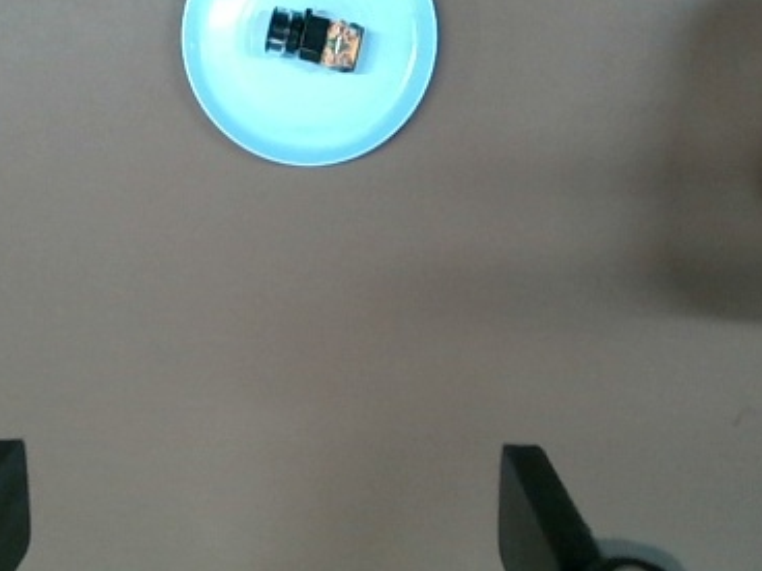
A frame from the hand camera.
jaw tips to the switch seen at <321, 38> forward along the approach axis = 42 centimeters
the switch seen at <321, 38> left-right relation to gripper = right
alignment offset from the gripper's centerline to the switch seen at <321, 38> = right 1 centimeter, up 13 centimeters
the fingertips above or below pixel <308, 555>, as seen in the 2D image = above
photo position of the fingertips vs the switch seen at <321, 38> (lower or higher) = lower
